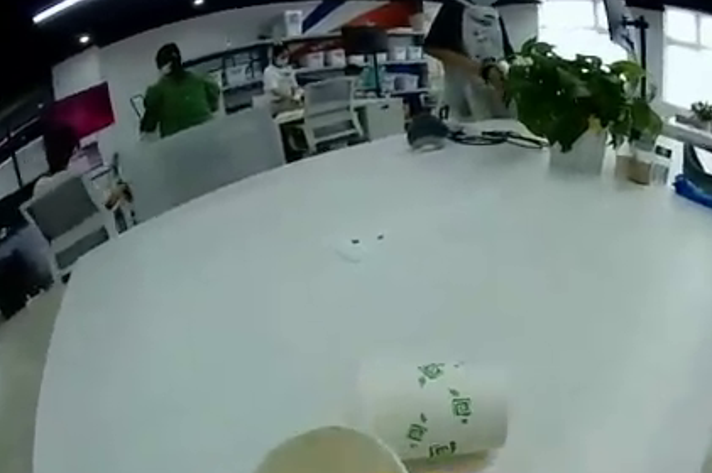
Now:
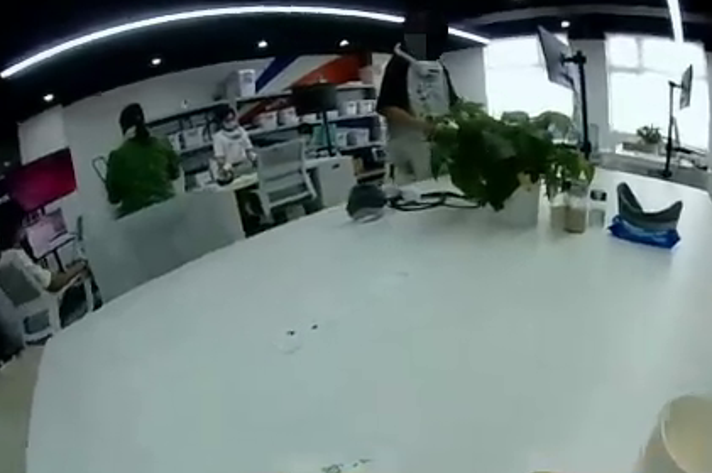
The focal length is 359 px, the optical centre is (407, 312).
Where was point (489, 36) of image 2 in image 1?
out of view
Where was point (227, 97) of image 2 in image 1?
[272, 36]
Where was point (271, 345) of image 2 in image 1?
[331, 254]
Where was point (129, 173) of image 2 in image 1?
[167, 105]
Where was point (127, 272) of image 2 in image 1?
[166, 194]
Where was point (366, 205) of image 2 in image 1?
[429, 133]
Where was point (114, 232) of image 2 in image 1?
[152, 155]
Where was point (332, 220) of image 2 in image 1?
[389, 147]
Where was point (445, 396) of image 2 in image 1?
[530, 313]
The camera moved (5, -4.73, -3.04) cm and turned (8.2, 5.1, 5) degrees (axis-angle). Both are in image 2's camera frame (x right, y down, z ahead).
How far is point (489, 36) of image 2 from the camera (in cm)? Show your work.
Match in image 1: out of view, so can't triangulate
Estimated depth ≈ 468.4 cm
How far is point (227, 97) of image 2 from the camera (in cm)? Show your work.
Match in image 1: (272, 36)
Lens distortion: too large to triangulate
Estimated depth ≈ 396.2 cm
